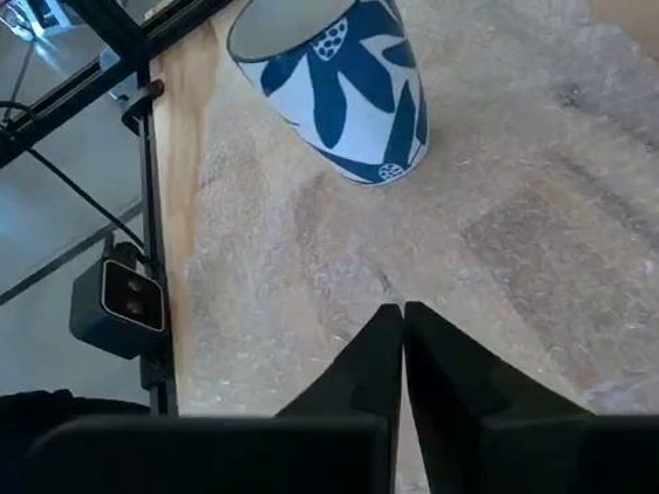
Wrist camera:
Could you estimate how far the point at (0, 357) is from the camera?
1830mm
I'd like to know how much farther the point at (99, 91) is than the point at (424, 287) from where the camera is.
383mm
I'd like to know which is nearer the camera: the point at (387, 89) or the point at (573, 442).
the point at (573, 442)
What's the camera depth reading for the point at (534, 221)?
212mm
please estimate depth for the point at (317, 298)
253mm
